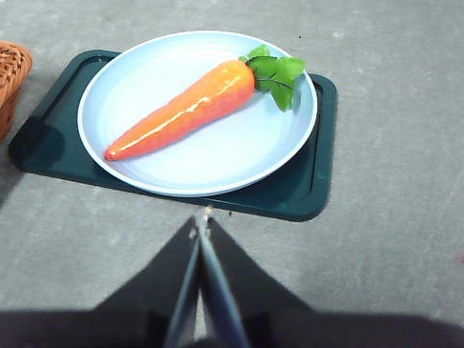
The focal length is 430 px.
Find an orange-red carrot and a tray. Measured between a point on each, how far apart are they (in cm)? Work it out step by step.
Orange-red carrot: pixel (225, 89), depth: about 34.4 cm
Tray: pixel (47, 147), depth: about 36.3 cm
Gap in the image plane: about 15.6 cm
Depth gap = 36.3 - 34.4 = 1.9 cm
Distance = sqrt(gap in the image plane^2 + depth gap^2) = sqrt(15.6^2 + 1.9^2) = 15.7 cm
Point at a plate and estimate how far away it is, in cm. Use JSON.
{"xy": [235, 151], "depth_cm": 34.3}
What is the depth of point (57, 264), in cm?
29.6
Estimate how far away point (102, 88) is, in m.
0.379
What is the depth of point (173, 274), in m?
0.092
